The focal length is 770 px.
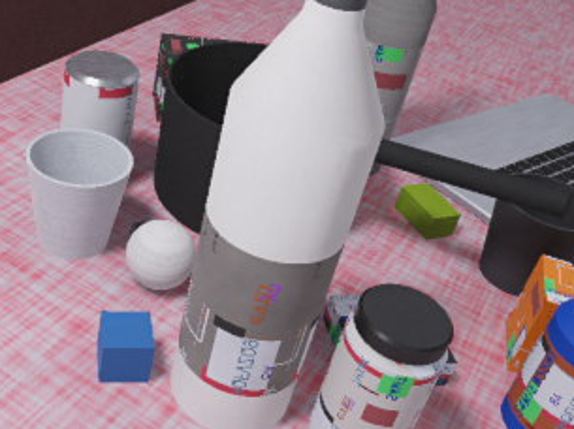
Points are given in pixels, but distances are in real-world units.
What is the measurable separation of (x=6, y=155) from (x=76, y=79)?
0.143m

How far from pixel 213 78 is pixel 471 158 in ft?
1.048

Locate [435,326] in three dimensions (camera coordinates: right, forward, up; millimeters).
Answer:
(89, 480, -67)

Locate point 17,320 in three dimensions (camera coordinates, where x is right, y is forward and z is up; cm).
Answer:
(-20.2, 55.9, -8.0)

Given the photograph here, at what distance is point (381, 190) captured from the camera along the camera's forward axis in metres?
0.828

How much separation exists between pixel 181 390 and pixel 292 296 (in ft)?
0.415

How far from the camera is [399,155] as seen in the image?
0.655m

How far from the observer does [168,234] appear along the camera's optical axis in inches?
23.40

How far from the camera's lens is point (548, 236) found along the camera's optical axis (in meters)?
0.679

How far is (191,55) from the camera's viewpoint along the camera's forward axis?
739 millimetres

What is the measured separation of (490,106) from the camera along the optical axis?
1068mm

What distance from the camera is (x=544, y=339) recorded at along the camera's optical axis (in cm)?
56.2

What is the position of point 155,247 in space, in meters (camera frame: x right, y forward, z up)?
(-0.103, 0.588, -0.025)

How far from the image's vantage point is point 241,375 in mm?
492

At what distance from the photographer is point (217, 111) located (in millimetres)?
812
